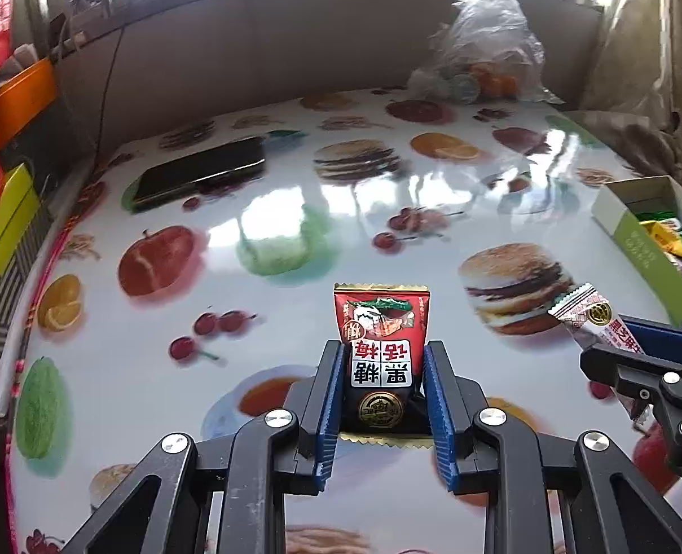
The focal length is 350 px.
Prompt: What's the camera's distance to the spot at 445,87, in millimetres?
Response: I'd estimate 441 mm.

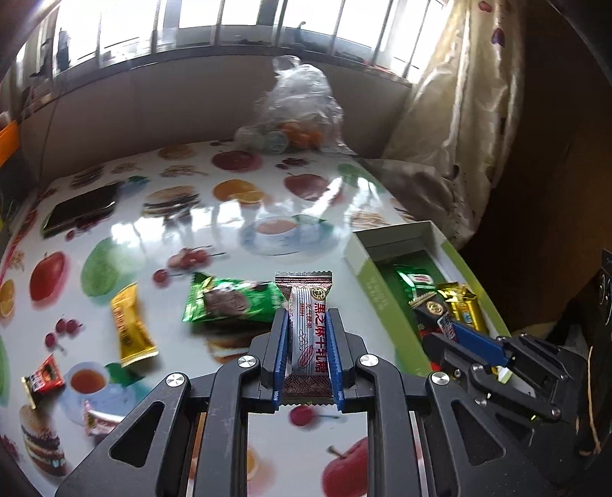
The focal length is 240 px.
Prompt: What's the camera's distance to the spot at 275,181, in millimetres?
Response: I'd estimate 365 mm.

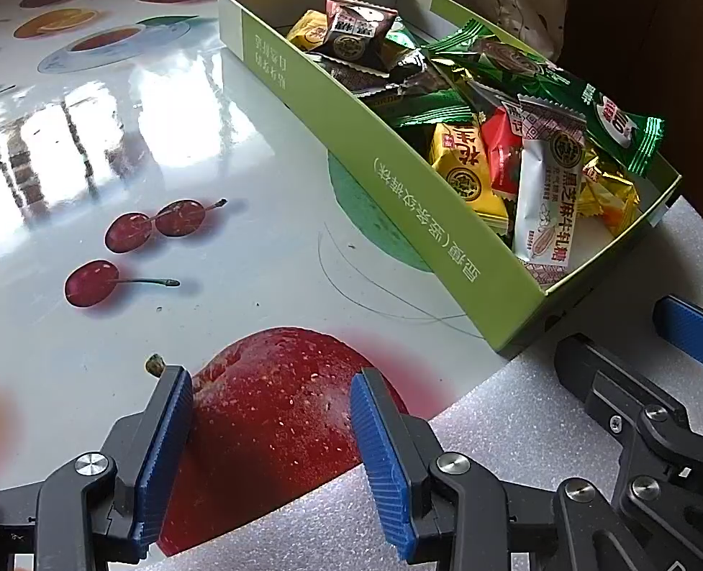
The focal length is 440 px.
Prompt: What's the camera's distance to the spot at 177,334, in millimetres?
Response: I'd estimate 130 mm.

